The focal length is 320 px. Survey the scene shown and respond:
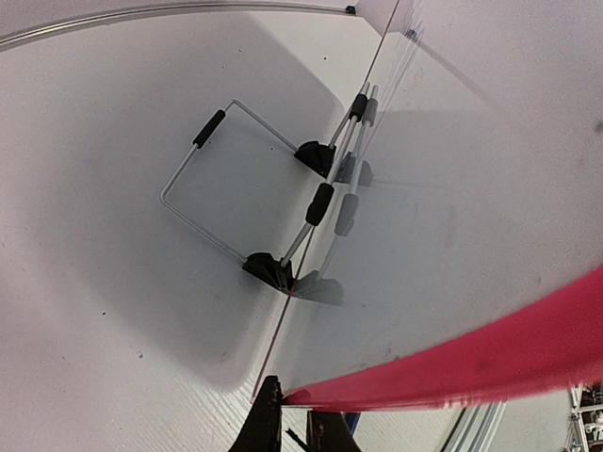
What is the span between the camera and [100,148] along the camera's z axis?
262 millimetres

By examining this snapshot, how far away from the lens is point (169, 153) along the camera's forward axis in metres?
0.297

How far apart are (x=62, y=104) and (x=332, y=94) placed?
373mm

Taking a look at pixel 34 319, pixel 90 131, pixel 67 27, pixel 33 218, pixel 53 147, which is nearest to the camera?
pixel 34 319

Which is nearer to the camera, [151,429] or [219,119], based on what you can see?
[151,429]

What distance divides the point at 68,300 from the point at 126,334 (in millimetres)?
54

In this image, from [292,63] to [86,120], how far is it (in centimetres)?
31.5

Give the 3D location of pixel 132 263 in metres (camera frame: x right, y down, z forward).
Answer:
(-0.132, 0.035, 0.241)

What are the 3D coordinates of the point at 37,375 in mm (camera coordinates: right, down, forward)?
(-191, 115, 167)

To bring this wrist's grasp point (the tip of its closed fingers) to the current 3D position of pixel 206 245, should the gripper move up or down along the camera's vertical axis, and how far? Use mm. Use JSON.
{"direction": "up", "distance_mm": 30}

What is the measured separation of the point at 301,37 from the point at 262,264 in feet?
1.408

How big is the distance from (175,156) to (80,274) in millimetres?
145

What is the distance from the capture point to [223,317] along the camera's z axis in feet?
0.860

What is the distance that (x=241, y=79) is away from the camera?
38.8cm

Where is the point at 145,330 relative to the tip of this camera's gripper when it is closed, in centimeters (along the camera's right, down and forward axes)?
(-11.7, 3.5, 13.2)

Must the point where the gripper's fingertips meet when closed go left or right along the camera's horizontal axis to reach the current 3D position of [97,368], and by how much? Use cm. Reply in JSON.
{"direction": "left", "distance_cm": 14.8}

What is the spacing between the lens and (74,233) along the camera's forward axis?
0.224 meters

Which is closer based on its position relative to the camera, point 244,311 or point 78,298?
point 78,298

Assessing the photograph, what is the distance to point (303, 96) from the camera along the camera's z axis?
433 mm

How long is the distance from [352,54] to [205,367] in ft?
1.936

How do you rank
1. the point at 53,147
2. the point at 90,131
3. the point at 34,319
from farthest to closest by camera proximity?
the point at 90,131 → the point at 53,147 → the point at 34,319

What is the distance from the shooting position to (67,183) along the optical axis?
23.4 cm

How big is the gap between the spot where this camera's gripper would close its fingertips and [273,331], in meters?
0.192

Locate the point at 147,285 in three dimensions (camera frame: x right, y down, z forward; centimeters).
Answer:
(-11.9, 5.3, 24.0)

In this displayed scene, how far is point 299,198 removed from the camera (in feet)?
1.161

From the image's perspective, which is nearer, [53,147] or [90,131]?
[53,147]

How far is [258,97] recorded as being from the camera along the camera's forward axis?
38.9cm
